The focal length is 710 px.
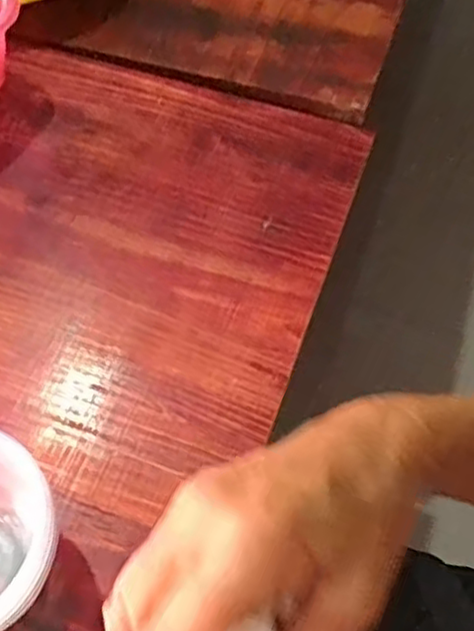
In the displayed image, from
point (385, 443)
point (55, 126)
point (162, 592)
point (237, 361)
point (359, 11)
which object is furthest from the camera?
point (359, 11)

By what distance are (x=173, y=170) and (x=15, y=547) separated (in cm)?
32.3

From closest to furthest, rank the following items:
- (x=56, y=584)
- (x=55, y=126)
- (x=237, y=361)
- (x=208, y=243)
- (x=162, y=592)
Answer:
(x=162, y=592) → (x=56, y=584) → (x=237, y=361) → (x=208, y=243) → (x=55, y=126)

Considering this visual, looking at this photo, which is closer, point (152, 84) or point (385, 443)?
point (385, 443)

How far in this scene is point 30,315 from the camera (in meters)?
0.508

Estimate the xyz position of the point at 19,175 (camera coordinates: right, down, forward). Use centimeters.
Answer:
(-17.4, -11.1, 57.5)

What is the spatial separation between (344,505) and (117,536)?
0.243 metres

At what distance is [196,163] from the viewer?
23.35 inches

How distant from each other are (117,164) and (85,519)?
29.4 cm

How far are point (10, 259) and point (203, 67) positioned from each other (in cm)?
25.2

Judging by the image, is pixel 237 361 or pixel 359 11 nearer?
pixel 237 361

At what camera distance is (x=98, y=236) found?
1.778 feet

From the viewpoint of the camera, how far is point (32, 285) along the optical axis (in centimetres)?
52.1

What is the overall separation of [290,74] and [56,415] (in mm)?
370

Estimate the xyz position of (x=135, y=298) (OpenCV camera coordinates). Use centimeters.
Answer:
(-7.4, -1.2, 51.6)

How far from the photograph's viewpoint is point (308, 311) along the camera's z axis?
0.511 metres

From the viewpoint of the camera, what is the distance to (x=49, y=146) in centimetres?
59.5

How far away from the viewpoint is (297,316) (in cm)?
50.7

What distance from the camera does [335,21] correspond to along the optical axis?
681mm

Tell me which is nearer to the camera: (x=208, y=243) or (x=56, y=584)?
(x=56, y=584)

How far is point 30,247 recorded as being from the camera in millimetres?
536

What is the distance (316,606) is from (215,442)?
24.6cm

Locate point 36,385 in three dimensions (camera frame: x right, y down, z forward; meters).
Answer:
(-0.137, 0.049, 0.478)
